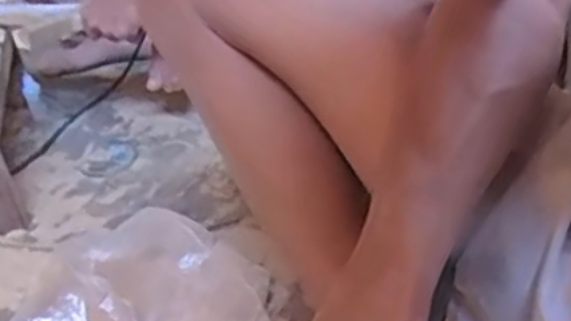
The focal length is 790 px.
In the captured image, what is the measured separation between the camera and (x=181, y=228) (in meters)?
0.879

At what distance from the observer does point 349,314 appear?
0.387 meters

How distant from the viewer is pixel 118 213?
1162 millimetres

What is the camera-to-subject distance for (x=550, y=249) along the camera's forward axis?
18.35 inches

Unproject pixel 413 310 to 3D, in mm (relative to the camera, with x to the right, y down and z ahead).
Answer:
(64, 75, 386)

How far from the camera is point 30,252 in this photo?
110.9cm

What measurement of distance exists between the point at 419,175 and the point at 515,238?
10.1 centimetres

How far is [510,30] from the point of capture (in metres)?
0.464

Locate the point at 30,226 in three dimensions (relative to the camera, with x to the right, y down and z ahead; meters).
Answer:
(-0.370, 0.098, 1.166)

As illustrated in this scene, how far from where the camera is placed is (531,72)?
466 millimetres

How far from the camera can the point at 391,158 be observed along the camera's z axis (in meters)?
0.447

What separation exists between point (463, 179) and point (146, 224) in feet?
1.733

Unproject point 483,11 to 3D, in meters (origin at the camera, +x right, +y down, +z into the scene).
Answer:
(0.118, -0.088, 0.466)

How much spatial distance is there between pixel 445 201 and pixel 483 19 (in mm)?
118

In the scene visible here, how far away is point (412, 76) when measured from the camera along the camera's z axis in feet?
1.576
